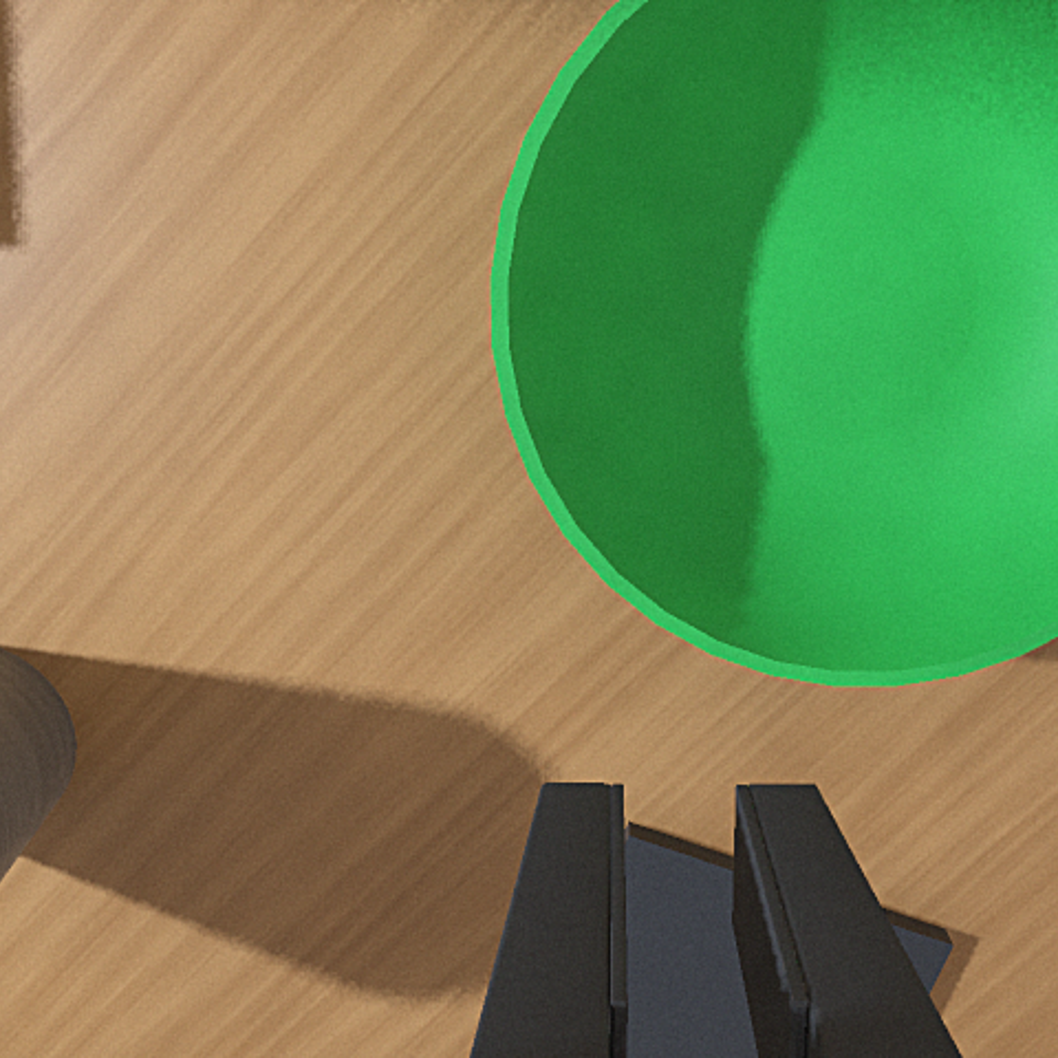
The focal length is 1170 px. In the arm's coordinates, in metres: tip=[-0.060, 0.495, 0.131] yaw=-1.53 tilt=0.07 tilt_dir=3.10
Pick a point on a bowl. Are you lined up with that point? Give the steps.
Bowl: at (884, 316)
Where the gripper would land: (652, 574)
Offset right in the picture ~ 0.048 m
Offset up in the picture ~ 0.047 m
Picture right, in the arm's axes = (cos(yaw), sin(yaw)) = (cos(-1.53), sin(-1.53)) = (0.041, -0.999)
Picture up, in the arm's axes = (-sin(yaw), cos(yaw)) = (0.999, 0.041)
Move = offset right * picture right + offset up * picture up = 0.048 * (0.041, -0.999) + 0.047 * (0.999, 0.041) = (0.049, -0.046) m
Goal = tip + move = (-0.060, 0.495) + (0.049, -0.046) = (-0.011, 0.449) m
Distance to move = sqrt(0.049**2 + (-0.046)**2) = 0.067 m
Lined up (within 0.02 m)? 0.067 >= 0.02, so no
